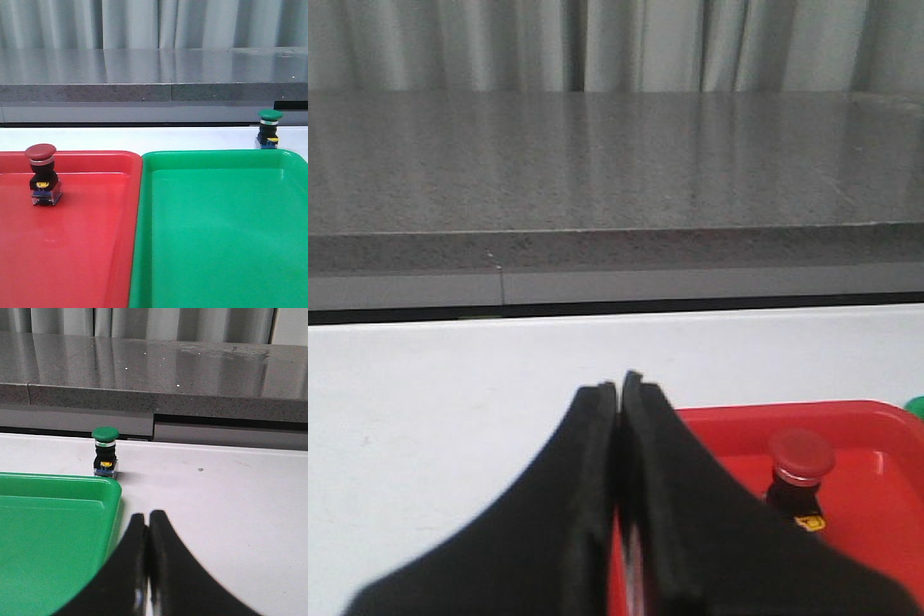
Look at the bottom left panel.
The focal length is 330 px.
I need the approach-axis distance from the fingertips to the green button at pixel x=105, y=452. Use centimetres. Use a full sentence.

The remaining forward travel before the fingers are even with the green button at pixel x=105, y=452 is 33.3 centimetres.

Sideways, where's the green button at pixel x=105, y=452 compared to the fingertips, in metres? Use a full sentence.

Seen from the wrist camera, the green button at pixel x=105, y=452 is offset from the fingertips by 0.059 metres to the left.

